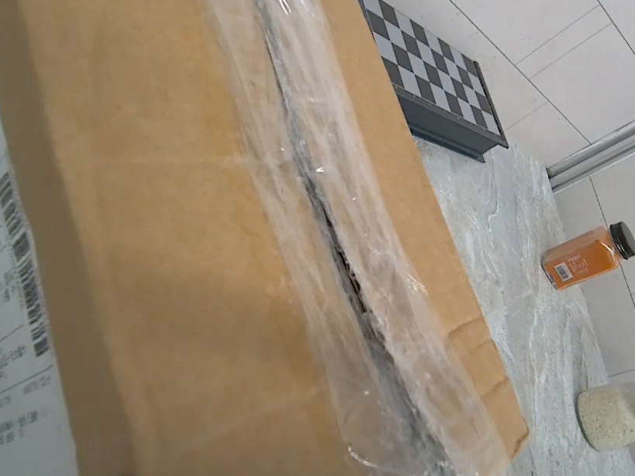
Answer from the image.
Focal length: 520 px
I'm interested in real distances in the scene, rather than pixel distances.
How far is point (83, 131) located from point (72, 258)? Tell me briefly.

The estimated distance from point (72, 258) to point (83, 131) is 1.0 inches.

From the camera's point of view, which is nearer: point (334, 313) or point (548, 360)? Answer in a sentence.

Weighing point (334, 313) against point (548, 360) for camera distance, the nearer is point (334, 313).

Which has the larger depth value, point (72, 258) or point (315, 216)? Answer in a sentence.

Of point (72, 258) and point (315, 216), the more distant from the viewpoint is point (315, 216).

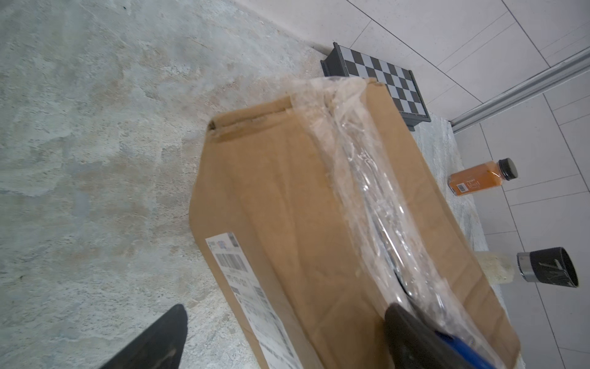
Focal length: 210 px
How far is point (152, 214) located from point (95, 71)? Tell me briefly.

The estimated distance from point (95, 71) to point (152, 214) is 5.8 inches.

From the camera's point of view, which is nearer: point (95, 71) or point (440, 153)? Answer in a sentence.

Weighing point (95, 71) against point (440, 153) for camera distance, the nearer is point (95, 71).

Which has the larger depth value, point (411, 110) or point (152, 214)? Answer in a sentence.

Of point (411, 110) and point (152, 214), the more distant from the viewpoint is point (411, 110).

